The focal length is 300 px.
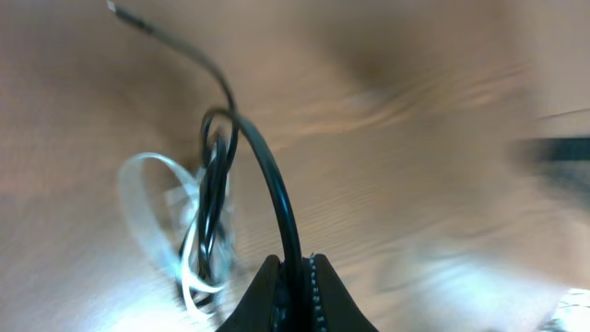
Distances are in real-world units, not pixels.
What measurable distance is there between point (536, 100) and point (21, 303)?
91.3 cm

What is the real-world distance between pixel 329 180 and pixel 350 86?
0.138 meters

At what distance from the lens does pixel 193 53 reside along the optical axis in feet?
1.048

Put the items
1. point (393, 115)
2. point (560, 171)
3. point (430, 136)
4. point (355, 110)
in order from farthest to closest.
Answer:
point (430, 136), point (393, 115), point (355, 110), point (560, 171)

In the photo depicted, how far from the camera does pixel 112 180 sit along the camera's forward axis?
0.889ft

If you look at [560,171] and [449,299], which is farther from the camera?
[449,299]

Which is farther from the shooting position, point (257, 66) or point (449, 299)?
point (449, 299)

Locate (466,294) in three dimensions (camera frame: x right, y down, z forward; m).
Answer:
(0.275, 0.209, 0.484)

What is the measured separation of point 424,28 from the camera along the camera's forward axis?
0.510 meters

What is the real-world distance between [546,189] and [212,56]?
737mm

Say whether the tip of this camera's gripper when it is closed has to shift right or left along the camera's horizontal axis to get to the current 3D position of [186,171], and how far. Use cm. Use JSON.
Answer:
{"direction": "left", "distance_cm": 11.1}

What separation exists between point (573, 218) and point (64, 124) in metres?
0.973

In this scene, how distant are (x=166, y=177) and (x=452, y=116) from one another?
18.38 inches

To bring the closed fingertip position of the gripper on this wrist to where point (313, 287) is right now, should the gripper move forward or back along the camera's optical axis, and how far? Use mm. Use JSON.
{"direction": "back", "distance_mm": 19}

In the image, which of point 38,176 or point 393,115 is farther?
point 393,115

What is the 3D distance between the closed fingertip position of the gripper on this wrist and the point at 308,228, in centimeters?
26.8

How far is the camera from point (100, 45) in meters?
0.279

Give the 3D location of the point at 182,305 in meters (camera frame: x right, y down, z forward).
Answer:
(-0.110, 0.134, 0.286)

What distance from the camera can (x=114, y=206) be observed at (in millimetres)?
270

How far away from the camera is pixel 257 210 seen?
333 millimetres

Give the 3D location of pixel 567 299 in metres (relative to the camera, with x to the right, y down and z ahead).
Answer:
(0.582, 0.286, 0.640)

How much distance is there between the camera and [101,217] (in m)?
0.264

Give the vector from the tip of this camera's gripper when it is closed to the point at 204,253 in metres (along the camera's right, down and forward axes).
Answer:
(-0.091, 0.052, 0.200)

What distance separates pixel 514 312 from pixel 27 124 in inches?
29.79

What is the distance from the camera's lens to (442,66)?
52.1cm

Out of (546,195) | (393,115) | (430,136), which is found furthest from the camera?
(546,195)

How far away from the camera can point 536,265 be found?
59.9 cm
